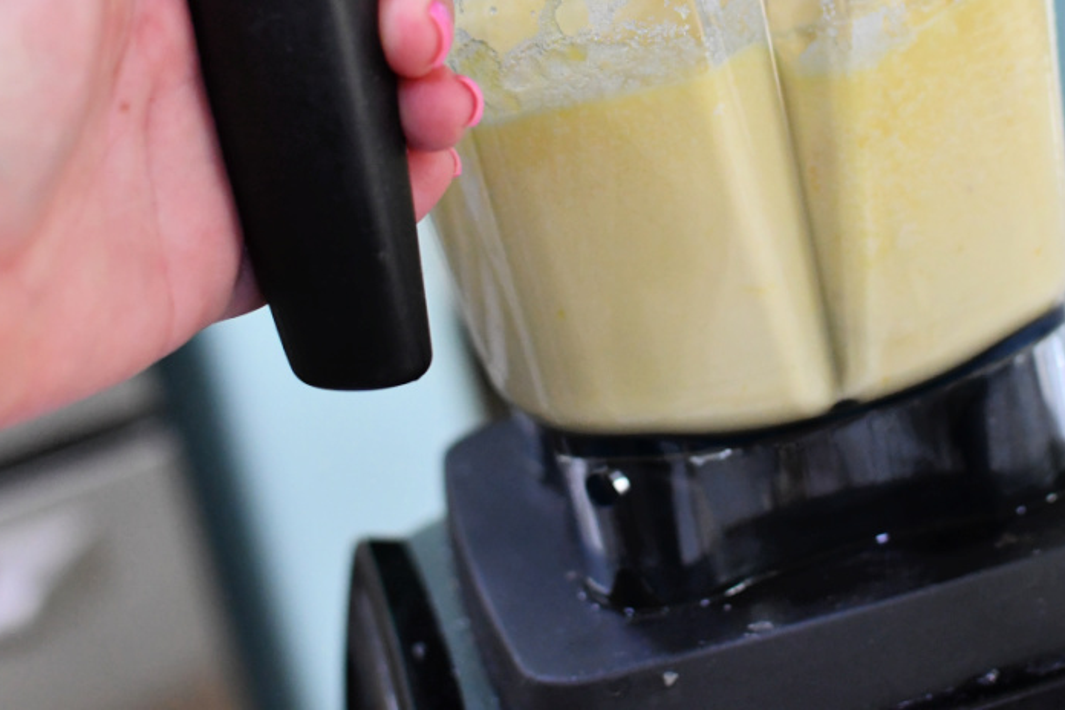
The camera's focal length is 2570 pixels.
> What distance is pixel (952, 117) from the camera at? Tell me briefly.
It's about 55.9 cm away.
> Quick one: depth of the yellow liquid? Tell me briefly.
55.4 cm.
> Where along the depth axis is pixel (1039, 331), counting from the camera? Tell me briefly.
Roughly 58.1 cm.
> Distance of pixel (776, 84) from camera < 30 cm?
No.
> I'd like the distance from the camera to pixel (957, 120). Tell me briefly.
I'd say 56.0 cm.
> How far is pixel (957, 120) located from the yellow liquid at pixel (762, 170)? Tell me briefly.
That's roughly 4.4 cm.
